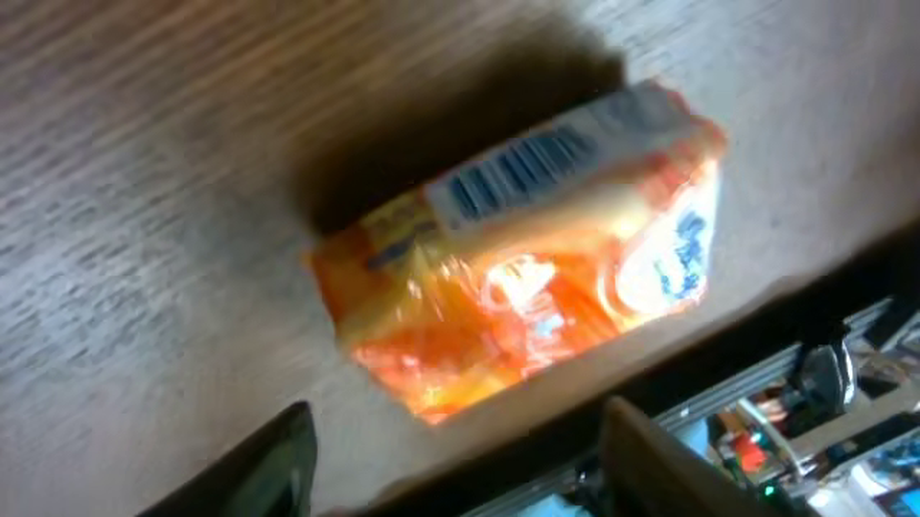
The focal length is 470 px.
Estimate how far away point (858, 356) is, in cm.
23.2
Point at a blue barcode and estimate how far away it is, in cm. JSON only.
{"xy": [496, 185], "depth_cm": 8.0}
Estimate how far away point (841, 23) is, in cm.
9.8
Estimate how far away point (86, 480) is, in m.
0.127
